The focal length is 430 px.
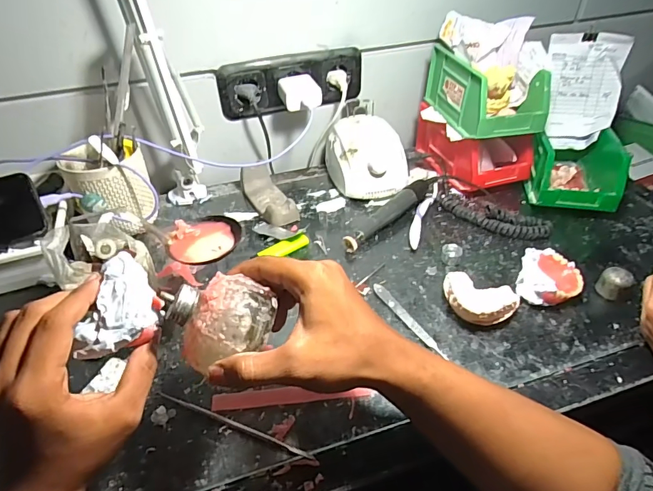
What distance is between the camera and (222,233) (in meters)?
0.419

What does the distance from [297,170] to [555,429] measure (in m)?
0.516

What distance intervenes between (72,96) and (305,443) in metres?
0.519

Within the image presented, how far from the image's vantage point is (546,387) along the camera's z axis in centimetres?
39.7

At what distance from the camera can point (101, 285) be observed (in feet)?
1.002

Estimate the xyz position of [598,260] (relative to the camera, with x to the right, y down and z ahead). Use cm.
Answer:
(33.3, 1.9, 52.2)

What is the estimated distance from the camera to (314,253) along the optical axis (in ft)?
1.802

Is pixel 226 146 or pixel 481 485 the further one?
pixel 226 146

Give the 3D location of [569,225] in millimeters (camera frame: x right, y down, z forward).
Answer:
(329, -27, 577)

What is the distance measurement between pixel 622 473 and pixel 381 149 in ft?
1.480

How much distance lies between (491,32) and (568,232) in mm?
304

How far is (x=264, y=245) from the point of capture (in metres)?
0.555

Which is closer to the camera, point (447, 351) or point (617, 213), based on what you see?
point (447, 351)

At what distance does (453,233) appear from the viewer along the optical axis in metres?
0.567

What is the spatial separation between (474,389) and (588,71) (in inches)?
21.10

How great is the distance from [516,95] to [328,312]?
46.6 centimetres

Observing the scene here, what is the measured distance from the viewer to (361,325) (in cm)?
30.5

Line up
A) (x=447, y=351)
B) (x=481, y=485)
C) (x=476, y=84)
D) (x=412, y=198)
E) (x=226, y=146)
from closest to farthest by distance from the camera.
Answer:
(x=481, y=485) → (x=447, y=351) → (x=476, y=84) → (x=412, y=198) → (x=226, y=146)

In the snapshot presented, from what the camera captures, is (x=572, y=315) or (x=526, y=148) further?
(x=526, y=148)

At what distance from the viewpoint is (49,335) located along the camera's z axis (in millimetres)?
267

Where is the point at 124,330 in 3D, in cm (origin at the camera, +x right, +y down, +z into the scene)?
(-14.1, 5.9, 29.8)

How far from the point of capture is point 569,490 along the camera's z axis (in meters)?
0.288

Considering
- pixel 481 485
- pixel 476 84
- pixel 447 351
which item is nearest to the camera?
pixel 481 485
